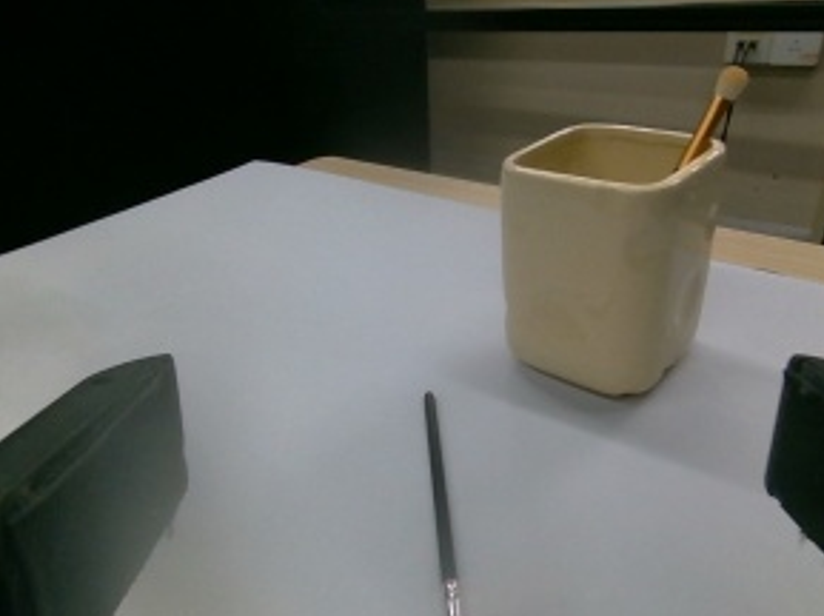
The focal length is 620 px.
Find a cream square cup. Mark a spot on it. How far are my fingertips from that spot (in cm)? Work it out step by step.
Where the fingertips would meet: at (466, 382), depth ≈ 11.2 cm
Cream square cup: at (608, 215), depth ≈ 24.9 cm
Ahead = object depth - fingertip depth = 24.9 - 11.2 = 13.7 cm
Right of the fingertips ≈ 6.9 cm
Down from the fingertips ≈ -5.7 cm
Straight-line distance = √(ahead² + right² + down²) = √(13.7² + 6.9² + (-5.7)²) = 16.4 cm
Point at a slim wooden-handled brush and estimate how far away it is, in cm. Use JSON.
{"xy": [731, 81], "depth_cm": 26.9}
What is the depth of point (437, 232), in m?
0.49
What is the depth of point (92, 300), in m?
0.45
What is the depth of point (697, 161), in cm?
26.0
